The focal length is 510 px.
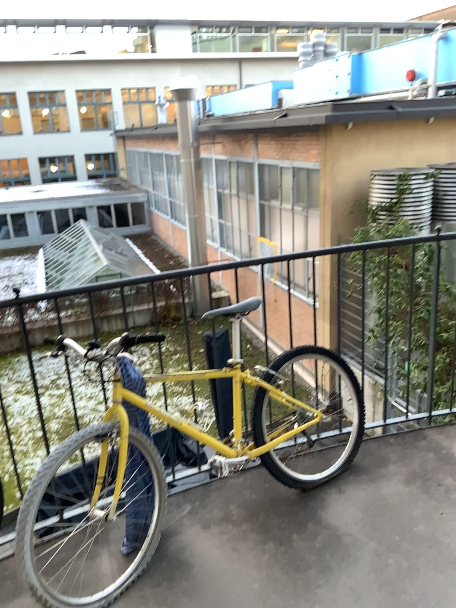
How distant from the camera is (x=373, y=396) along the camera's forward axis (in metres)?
2.66

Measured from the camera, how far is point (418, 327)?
8.36ft

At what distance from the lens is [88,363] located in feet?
6.08

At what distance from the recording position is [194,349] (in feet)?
6.90

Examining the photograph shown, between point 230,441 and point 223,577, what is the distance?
501 millimetres

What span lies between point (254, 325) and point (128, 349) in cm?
63

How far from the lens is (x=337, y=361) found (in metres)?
2.45

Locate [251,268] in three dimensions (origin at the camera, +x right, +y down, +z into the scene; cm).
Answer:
(11, -13, 224)

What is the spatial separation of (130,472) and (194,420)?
358mm

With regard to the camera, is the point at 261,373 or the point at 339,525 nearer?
the point at 339,525

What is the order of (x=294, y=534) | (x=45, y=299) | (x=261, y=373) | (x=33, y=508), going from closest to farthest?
(x=33, y=508), (x=45, y=299), (x=294, y=534), (x=261, y=373)

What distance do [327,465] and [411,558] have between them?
1.95ft

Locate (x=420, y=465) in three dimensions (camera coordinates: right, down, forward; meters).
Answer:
(0.91, 0.79, 2.39)

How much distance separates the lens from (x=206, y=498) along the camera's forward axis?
2248mm

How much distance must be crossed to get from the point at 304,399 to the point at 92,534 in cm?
108

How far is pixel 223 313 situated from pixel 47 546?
108cm

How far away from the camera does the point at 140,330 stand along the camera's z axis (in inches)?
81.1

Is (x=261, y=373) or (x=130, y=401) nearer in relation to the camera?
(x=130, y=401)

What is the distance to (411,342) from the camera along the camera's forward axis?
2.57m

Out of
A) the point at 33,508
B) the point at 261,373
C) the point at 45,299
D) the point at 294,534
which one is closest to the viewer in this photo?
the point at 33,508

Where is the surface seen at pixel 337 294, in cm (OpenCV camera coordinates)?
(52, -1, 240)

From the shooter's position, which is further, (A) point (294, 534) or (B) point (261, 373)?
(B) point (261, 373)

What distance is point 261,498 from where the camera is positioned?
2.23m
